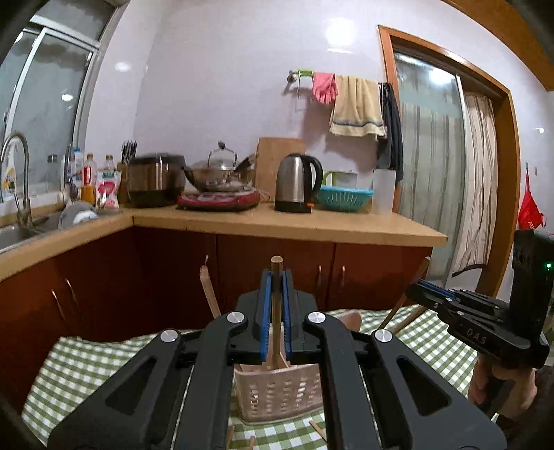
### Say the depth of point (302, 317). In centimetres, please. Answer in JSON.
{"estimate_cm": 8.1}

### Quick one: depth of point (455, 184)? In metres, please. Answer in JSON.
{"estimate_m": 1.223}

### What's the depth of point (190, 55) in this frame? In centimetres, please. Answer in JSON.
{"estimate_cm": 102.0}

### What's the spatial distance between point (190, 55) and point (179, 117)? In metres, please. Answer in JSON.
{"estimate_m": 0.492}

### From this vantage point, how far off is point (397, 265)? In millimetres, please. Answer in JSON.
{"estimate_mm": 608}

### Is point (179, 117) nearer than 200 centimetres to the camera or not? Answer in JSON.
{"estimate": true}

